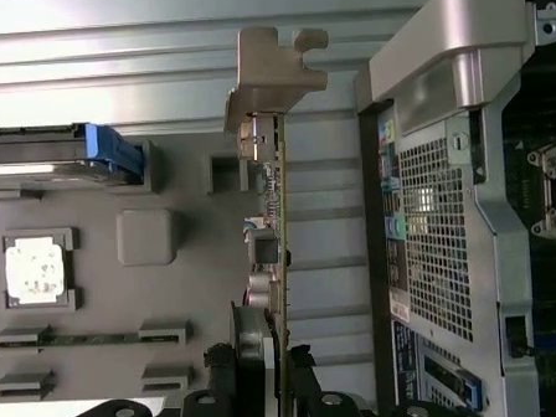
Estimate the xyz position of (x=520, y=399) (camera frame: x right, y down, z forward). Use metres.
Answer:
(0.114, 0.090, 0.238)

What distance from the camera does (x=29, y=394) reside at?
13.58 inches

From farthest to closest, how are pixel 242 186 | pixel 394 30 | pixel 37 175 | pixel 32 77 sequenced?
pixel 394 30 → pixel 32 77 → pixel 242 186 → pixel 37 175

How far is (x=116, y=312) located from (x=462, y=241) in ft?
0.845

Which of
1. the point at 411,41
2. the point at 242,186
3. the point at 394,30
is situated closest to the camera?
the point at 411,41

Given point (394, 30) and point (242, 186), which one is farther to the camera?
point (394, 30)

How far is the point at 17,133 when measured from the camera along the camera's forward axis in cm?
22.8

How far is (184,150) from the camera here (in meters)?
0.384

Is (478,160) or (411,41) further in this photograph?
(411,41)

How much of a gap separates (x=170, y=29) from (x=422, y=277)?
0.881ft

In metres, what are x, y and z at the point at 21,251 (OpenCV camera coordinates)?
(-0.194, 0.033, 0.353)

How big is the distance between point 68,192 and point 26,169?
0.146 meters

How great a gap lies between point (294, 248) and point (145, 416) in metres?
0.303

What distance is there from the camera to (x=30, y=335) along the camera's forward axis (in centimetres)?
34.4

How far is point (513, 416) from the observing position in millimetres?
238

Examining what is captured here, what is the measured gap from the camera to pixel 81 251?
1.222ft

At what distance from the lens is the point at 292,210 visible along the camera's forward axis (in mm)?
397

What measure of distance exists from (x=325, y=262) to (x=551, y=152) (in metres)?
0.194

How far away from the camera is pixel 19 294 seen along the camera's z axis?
35.4 cm

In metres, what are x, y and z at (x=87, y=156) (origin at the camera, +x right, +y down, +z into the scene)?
(-0.091, -0.025, 0.228)

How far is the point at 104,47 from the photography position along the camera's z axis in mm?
383

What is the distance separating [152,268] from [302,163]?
14.7 centimetres

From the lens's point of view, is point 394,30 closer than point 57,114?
No
